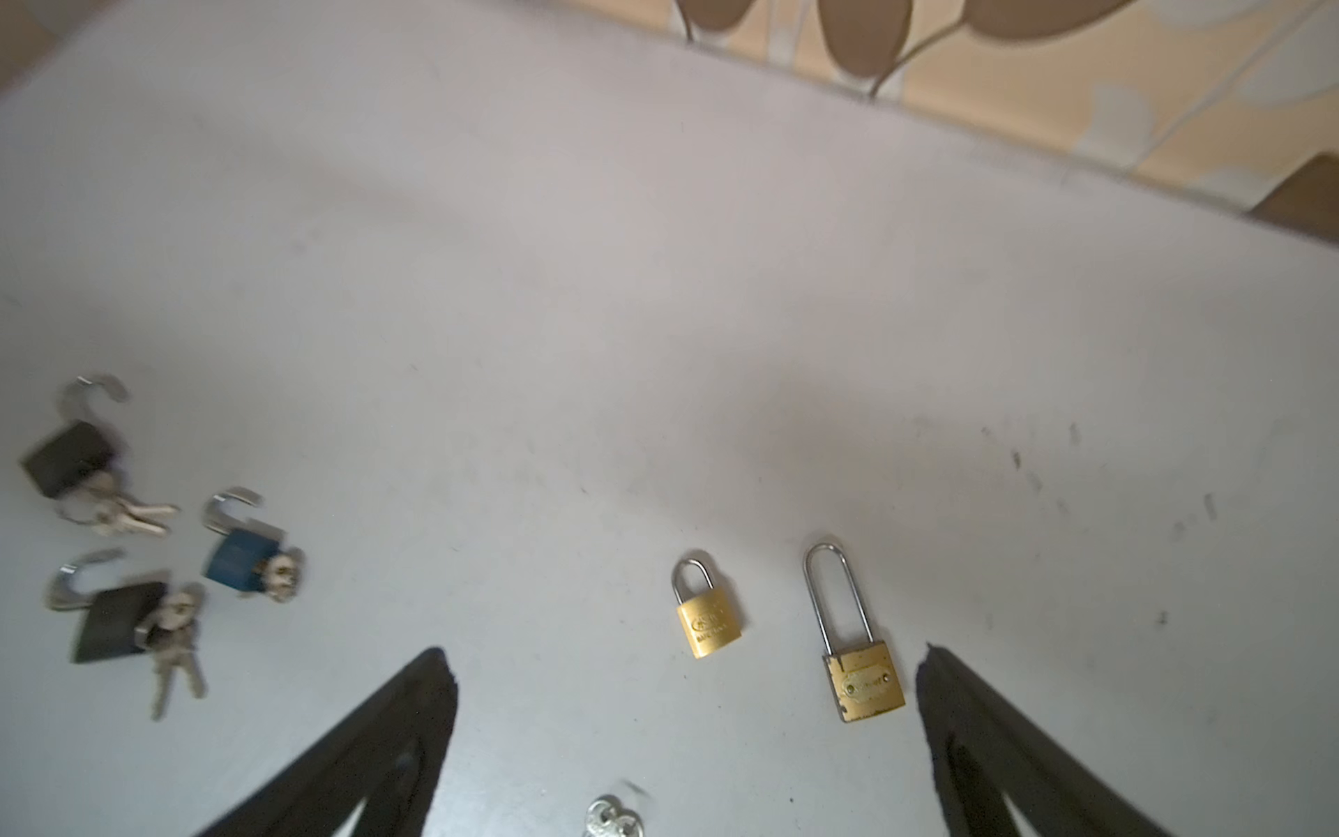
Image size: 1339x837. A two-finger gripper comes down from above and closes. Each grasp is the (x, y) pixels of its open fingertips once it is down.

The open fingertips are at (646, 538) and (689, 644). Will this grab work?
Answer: No

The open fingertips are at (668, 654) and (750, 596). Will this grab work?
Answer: Yes

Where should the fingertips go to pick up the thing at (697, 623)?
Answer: [[664, 642], [750, 600]]

